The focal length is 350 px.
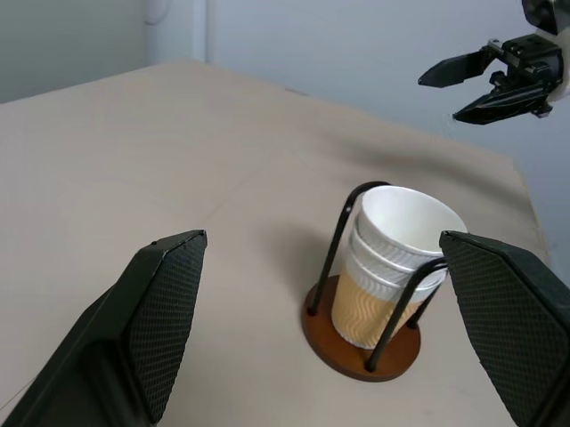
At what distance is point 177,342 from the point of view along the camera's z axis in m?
0.079

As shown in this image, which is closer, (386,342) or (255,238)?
(386,342)

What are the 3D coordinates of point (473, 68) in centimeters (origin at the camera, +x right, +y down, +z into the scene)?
(20.6, -16.0, 37.9)

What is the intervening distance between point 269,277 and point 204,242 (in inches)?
9.65

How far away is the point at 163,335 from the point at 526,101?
38.1 centimetres

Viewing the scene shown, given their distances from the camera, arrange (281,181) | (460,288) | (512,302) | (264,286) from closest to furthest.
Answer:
(512,302) → (460,288) → (264,286) → (281,181)

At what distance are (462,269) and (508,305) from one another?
0.83 inches

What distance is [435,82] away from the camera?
0.380 m

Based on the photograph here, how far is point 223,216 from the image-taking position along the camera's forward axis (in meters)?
0.408

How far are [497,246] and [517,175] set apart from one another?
65.4 cm

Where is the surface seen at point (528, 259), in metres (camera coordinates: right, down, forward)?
(0.051, 0.009, 0.073)

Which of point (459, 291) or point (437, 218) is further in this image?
point (437, 218)

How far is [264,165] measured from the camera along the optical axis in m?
0.514

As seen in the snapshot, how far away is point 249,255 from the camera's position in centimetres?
36.1

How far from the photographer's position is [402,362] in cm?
27.9

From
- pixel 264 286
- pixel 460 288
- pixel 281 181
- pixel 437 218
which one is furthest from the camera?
pixel 281 181

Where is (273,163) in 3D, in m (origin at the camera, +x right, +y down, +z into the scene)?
(-0.017, -0.076, 0.523)

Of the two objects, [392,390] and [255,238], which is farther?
[255,238]

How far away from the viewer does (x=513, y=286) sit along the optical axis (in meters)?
0.070

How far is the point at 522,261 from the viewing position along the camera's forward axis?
2.85 inches

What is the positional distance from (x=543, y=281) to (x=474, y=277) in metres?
0.019

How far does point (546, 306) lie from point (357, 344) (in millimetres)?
242

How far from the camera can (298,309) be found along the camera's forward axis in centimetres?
32.0
